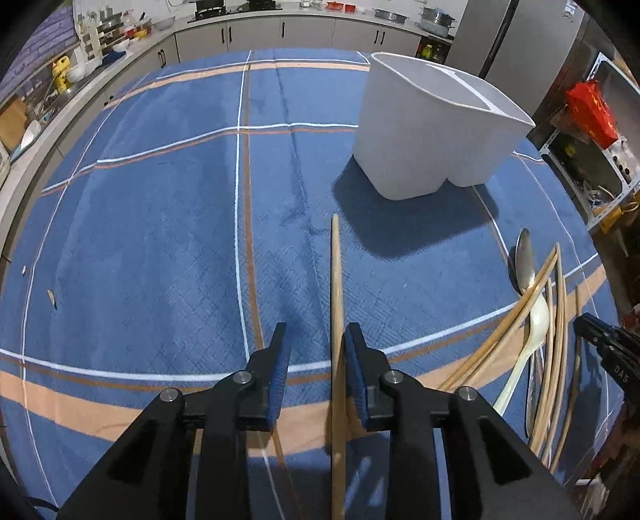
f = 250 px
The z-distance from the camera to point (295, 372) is 11.9cm.
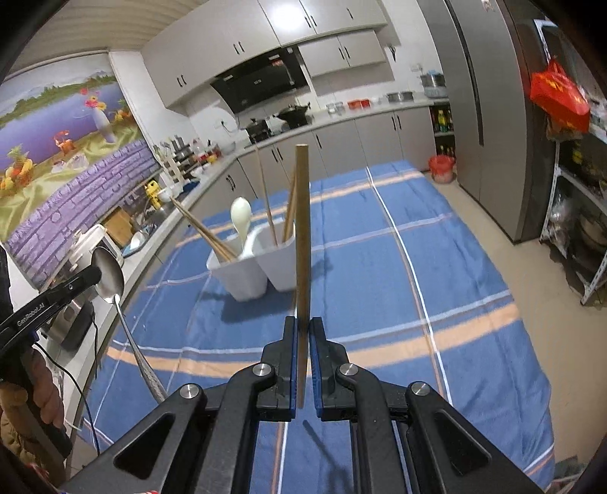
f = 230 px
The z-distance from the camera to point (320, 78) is 193.2cm.
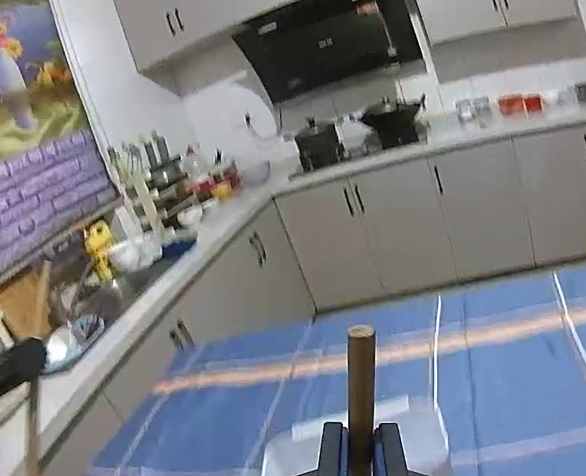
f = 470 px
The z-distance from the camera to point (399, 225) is 228.0cm.
